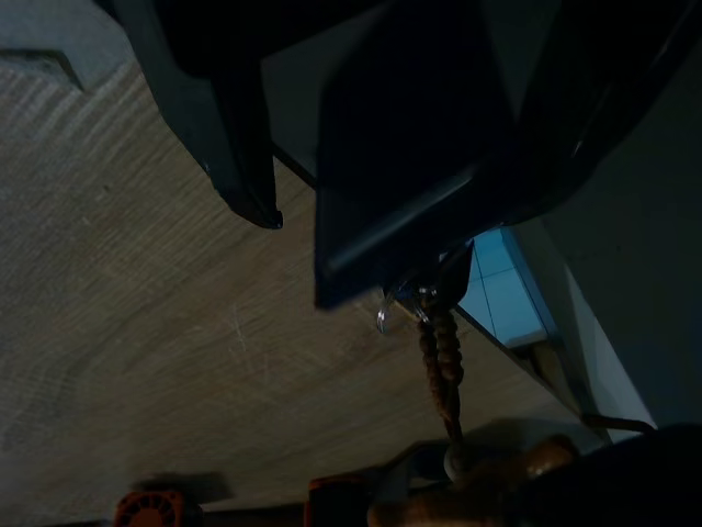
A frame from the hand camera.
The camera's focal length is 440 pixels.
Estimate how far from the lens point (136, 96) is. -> approximately 5.1 inches
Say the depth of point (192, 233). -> approximately 6.9 inches
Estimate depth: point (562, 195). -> approximately 3.3 inches
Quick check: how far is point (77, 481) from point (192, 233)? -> approximately 12.8 inches
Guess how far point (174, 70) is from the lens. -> approximately 2.4 inches
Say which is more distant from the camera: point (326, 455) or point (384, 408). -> point (326, 455)
